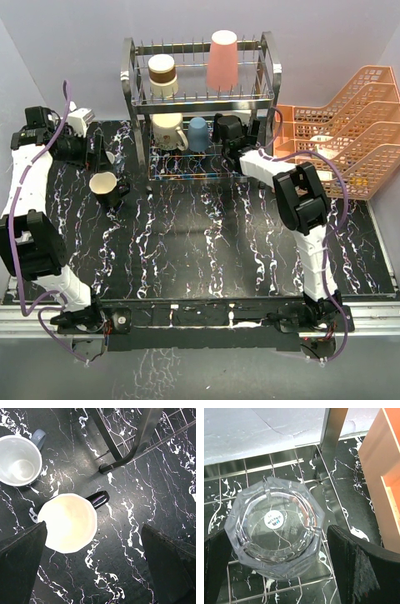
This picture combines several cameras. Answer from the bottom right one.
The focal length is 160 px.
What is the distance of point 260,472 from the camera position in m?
0.274

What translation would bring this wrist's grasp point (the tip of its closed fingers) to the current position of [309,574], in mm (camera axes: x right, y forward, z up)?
(30, 71, -75)

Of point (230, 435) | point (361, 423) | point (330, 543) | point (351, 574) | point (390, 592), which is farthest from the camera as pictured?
point (361, 423)

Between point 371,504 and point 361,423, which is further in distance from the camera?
point 361,423

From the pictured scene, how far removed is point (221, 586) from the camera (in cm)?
10.8

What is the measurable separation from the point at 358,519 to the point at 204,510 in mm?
242

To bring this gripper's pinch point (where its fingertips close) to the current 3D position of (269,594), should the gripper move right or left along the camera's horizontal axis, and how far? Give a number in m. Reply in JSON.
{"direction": "left", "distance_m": 0.023}

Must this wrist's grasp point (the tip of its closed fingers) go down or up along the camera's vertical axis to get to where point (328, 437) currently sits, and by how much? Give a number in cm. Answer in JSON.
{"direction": "up", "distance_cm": 10.3}

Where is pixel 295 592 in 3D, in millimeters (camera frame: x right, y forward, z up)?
(-9, 210, -115)

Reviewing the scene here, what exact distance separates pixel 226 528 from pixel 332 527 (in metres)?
0.083

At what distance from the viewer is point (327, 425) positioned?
183 millimetres

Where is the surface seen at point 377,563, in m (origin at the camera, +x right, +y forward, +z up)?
(0.031, 0.068, -0.024)

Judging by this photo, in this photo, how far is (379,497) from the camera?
9.47 inches

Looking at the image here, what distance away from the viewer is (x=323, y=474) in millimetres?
270

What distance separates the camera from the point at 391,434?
202 millimetres

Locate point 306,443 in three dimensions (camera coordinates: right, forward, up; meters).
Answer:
(0.009, 0.305, 0.117)

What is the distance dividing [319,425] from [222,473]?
0.627ft

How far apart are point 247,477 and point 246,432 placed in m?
0.073

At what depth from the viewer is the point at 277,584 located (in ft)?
0.697

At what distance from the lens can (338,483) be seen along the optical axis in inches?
10.78

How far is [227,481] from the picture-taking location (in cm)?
26.5

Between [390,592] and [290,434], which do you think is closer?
[390,592]

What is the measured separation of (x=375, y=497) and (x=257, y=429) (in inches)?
8.54

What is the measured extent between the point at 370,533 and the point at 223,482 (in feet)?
0.817

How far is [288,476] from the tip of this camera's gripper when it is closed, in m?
0.143

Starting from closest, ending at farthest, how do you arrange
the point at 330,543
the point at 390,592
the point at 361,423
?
the point at 390,592
the point at 330,543
the point at 361,423
